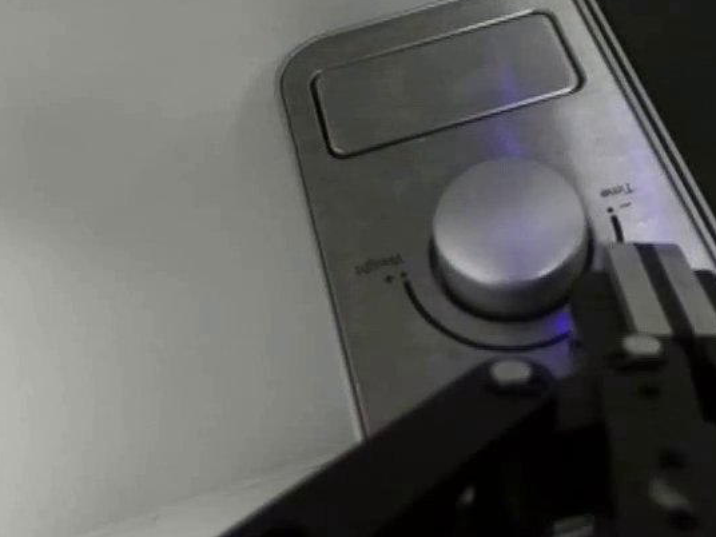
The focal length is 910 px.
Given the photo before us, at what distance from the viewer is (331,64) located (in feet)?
0.71

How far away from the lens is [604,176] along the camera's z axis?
0.19m

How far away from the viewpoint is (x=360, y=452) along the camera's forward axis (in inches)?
4.25

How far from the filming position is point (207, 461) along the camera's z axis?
445mm

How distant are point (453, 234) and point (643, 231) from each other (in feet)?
0.13

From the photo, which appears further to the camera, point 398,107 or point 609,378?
point 398,107

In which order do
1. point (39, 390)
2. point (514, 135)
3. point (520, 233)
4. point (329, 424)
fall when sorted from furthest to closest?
point (329, 424), point (39, 390), point (514, 135), point (520, 233)

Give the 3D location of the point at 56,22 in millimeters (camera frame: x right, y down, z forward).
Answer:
(-69, -57, 217)

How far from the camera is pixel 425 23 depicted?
0.22 metres

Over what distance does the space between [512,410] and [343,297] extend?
7.5cm

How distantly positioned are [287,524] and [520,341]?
0.276 feet

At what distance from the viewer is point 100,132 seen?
251 millimetres

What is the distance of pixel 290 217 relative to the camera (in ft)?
0.98

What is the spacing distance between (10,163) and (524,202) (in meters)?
0.15

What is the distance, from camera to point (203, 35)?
9.02 inches

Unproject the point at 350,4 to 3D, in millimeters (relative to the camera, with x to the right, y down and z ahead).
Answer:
(-2, -67, 230)

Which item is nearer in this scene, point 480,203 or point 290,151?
point 480,203

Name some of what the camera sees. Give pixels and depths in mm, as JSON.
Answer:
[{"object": "rectangular button", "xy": [446, 86], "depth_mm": 207}, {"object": "round silver knob", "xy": [510, 235], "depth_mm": 172}]
